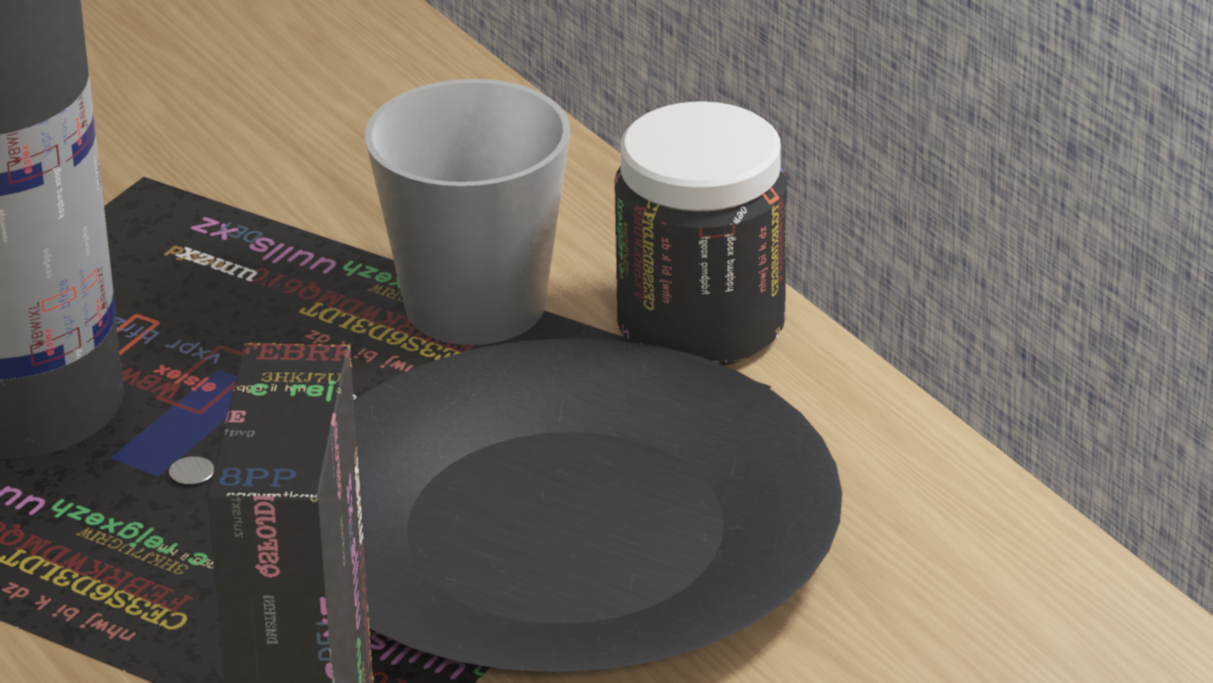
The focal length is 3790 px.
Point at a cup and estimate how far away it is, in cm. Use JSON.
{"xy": [474, 229], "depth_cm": 158.5}
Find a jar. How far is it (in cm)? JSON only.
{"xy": [701, 231], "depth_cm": 156.6}
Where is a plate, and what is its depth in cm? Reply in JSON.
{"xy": [584, 504], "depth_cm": 152.8}
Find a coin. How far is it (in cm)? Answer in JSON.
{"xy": [191, 471], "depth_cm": 155.4}
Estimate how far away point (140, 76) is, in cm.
182.4
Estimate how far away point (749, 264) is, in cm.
158.3
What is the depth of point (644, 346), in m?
1.59
